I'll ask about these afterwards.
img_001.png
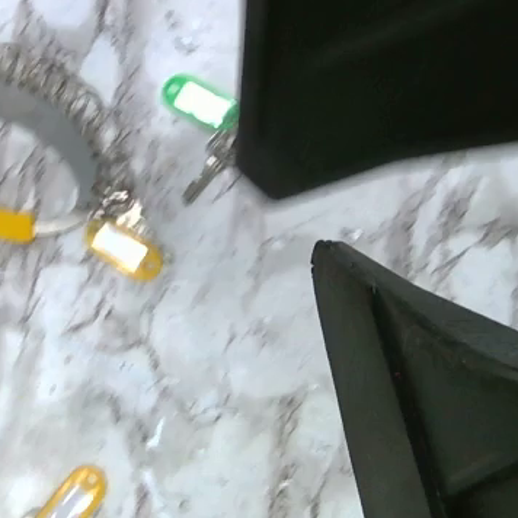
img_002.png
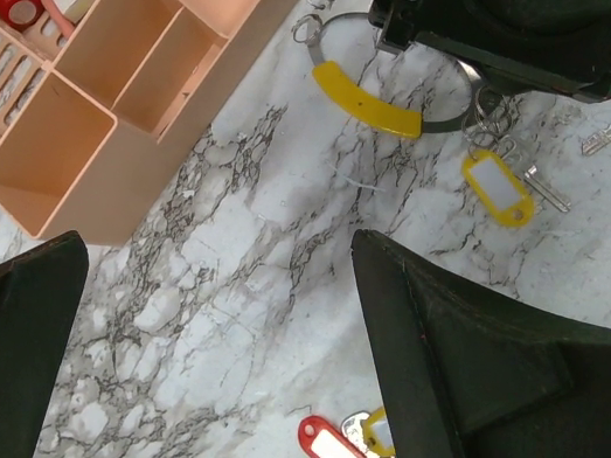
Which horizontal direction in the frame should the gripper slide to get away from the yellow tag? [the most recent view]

left

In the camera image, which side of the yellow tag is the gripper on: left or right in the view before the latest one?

right

